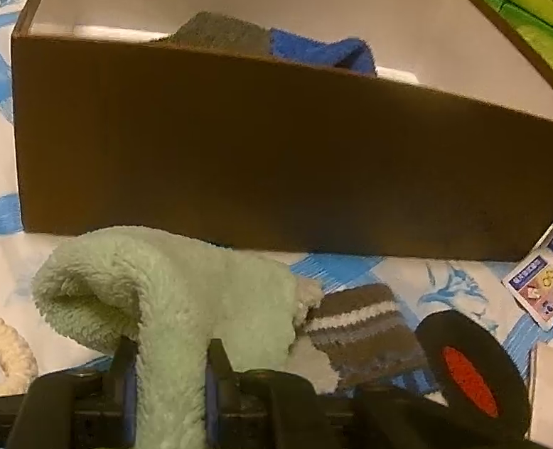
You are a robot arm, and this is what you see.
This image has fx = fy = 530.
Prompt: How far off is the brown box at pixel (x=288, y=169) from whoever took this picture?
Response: Roughly 25.8 centimetres

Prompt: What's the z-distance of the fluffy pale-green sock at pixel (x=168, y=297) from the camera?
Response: Roughly 12.7 centimetres

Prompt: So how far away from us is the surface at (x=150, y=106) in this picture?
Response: Roughly 21.7 centimetres

